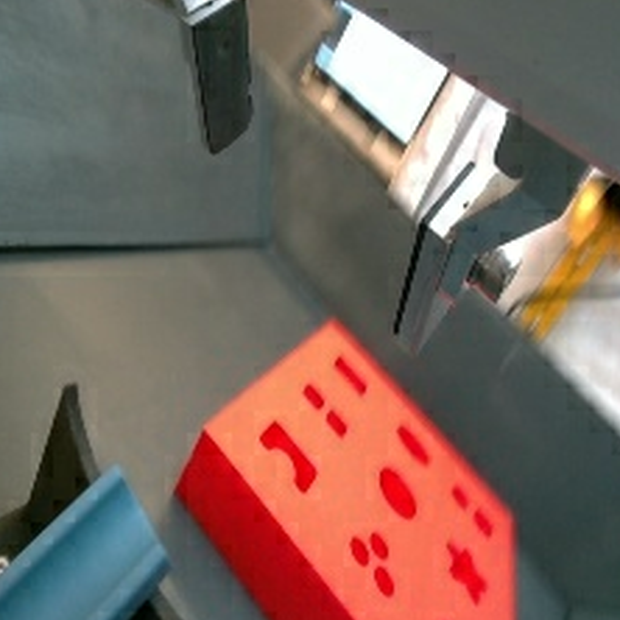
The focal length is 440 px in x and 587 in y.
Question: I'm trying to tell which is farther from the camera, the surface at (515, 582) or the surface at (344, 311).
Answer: the surface at (344, 311)

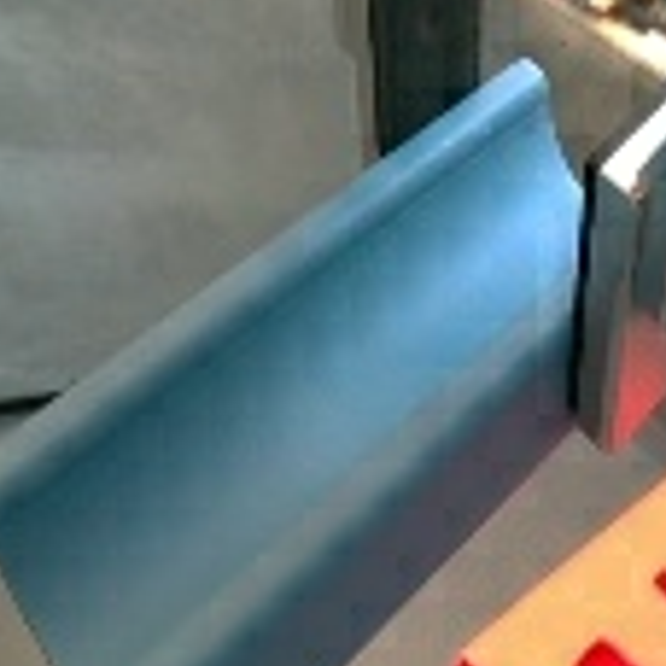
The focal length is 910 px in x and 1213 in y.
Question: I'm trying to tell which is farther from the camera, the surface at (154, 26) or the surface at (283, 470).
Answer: the surface at (154, 26)

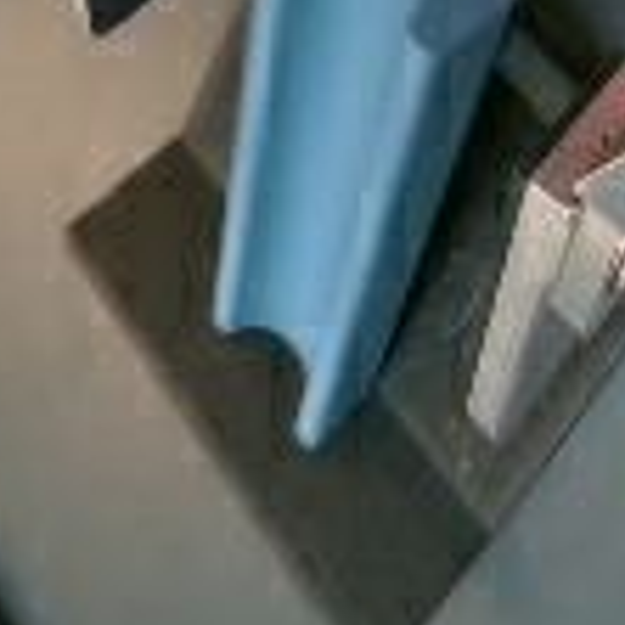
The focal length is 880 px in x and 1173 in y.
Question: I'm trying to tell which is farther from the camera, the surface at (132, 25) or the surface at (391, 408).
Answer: the surface at (132, 25)

